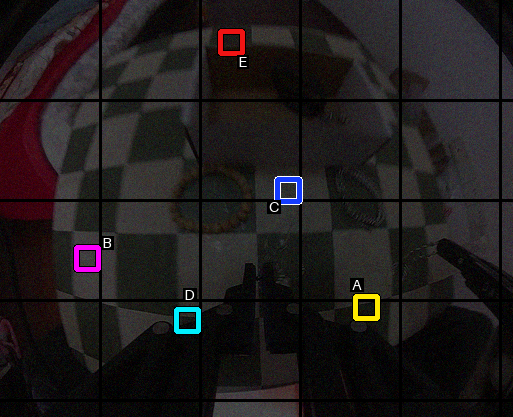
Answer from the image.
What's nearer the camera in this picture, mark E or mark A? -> Mark A is closest.
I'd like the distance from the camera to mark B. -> It's roughly 16.8 cm from the lens.
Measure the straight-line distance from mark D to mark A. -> Roughly 18.3 cm in a straight line.
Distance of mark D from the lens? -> Estimated at 16.4 cm.
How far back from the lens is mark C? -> Its depth is about 20.1 cm.
